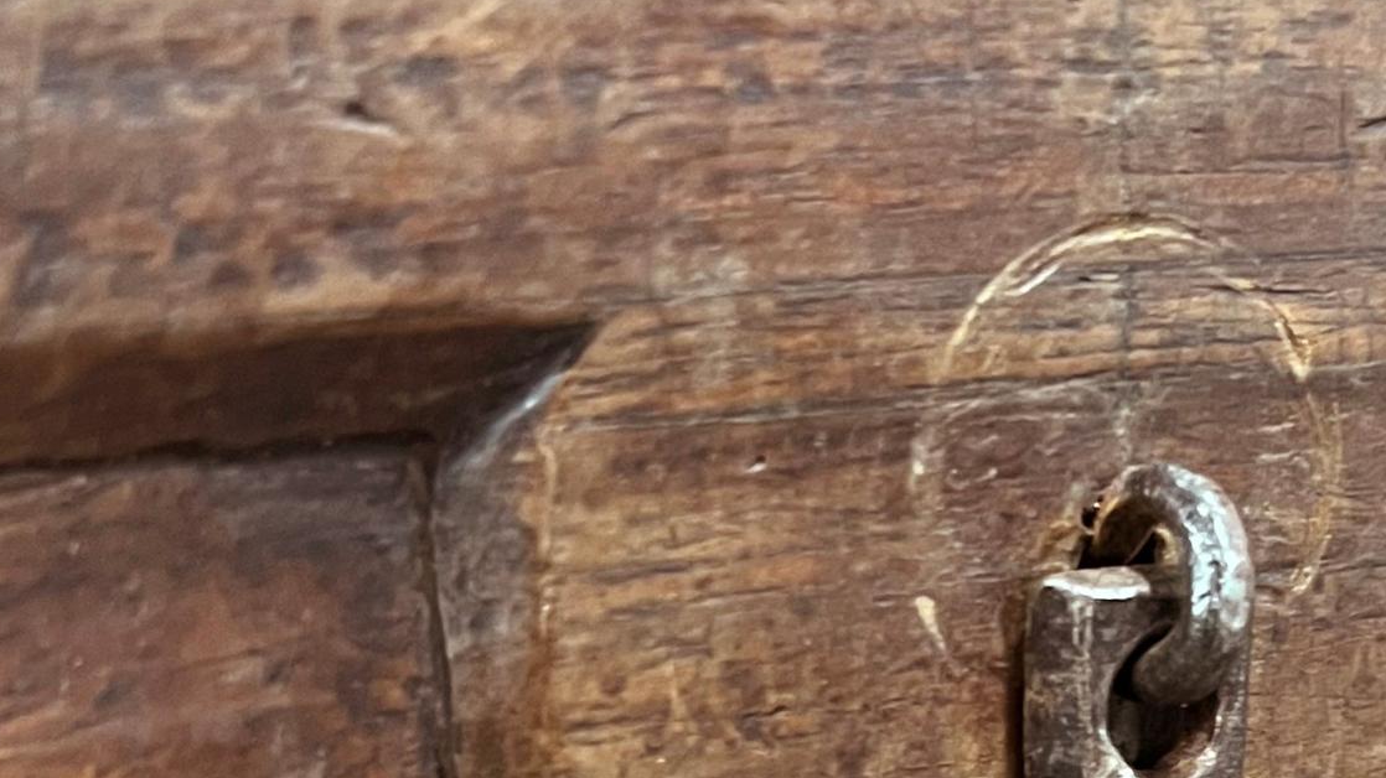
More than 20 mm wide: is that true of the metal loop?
nope
